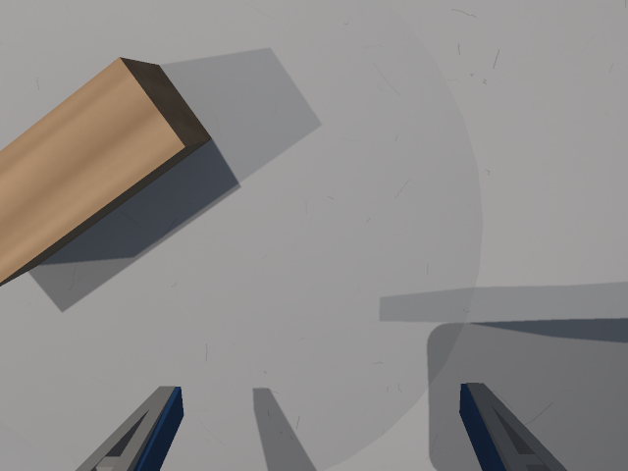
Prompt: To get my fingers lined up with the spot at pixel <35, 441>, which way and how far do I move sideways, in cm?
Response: left by 7.6 cm

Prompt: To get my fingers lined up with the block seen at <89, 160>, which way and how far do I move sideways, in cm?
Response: left by 4.4 cm

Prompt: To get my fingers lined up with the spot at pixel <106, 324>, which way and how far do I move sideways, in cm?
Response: left by 5.4 cm

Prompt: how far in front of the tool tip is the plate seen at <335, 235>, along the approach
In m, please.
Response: 0.037 m

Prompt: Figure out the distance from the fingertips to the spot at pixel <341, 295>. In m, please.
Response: 0.038 m

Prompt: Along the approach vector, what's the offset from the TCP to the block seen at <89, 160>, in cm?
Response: 1.6 cm

